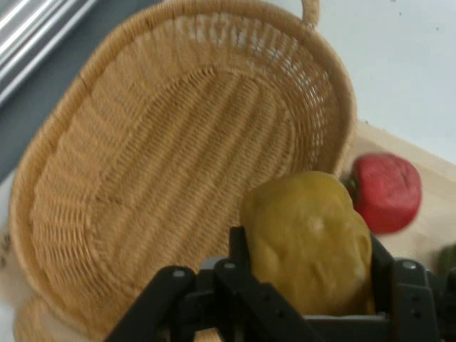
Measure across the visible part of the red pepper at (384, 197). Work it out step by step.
True size ≈ 7.6 cm
Edges: (382, 153), (386, 233)
Size in the image = √((386 - 382)² + (233 - 153)²) = 80 px
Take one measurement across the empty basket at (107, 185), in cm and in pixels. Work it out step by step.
True size ≈ 34.5 cm
Edges: (17, 256), (315, 31)
Size in the image = √((315 - 17)² + (256 - 31)²) = 373 px
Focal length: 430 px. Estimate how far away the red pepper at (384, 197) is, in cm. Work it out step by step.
Depth = focal length · true size / size in the image = 430 · 7.6 / 80 = 40.9 cm
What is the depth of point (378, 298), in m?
0.145
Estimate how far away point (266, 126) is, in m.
0.477
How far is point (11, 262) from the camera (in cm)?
42.9
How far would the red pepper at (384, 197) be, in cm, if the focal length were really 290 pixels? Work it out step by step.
Depth = focal length · true size / size in the image = 290 · 7.6 / 80 = 27.6 cm
